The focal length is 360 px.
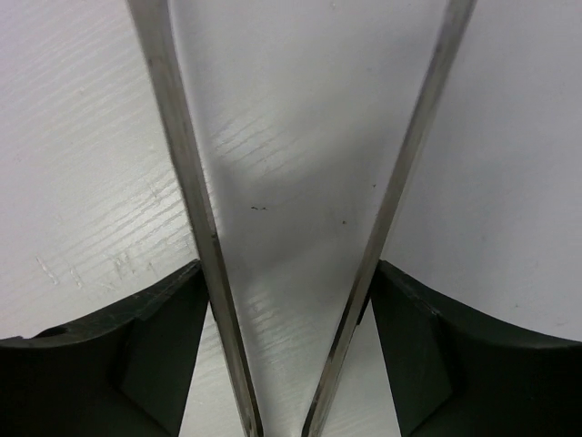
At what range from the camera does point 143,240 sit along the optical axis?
151 millimetres

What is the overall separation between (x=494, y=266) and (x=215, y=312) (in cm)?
11.9

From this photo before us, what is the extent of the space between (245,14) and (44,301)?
0.489 feet

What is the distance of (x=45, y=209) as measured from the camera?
15.0 centimetres

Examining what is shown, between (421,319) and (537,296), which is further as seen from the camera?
(537,296)

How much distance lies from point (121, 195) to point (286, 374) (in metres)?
0.106

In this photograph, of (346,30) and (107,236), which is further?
(107,236)

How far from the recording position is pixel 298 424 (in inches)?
6.56

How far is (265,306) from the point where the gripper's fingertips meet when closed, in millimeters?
21

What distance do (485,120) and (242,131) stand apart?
9.3 cm

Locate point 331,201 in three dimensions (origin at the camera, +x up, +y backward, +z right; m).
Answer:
(0.006, -0.144, 0.017)

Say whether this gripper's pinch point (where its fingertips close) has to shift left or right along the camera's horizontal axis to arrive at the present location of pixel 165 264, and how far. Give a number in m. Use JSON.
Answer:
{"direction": "left", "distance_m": 0.052}

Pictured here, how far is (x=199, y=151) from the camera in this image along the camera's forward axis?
14.2cm

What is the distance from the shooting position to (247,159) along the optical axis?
0.142 m

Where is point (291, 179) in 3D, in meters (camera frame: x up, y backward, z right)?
(0.015, -0.143, 0.001)

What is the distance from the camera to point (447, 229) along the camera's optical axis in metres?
0.144

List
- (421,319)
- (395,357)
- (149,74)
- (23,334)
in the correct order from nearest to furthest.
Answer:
(421,319)
(395,357)
(149,74)
(23,334)

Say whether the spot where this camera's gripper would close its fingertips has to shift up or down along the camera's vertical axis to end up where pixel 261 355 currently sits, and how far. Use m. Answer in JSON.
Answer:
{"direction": "down", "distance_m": 0.041}

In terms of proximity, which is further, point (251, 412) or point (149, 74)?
point (251, 412)

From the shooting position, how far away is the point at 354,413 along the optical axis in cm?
16.4

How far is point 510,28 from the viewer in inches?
5.05

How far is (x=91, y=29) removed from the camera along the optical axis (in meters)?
0.134

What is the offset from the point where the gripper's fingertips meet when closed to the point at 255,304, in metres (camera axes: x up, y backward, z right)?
(-0.017, -0.006, -0.014)

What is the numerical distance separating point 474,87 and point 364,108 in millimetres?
42

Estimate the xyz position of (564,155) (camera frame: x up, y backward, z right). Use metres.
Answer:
(0.024, -0.137, 0.107)

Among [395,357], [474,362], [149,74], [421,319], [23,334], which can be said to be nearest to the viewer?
[474,362]

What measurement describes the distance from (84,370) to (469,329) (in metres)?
0.076
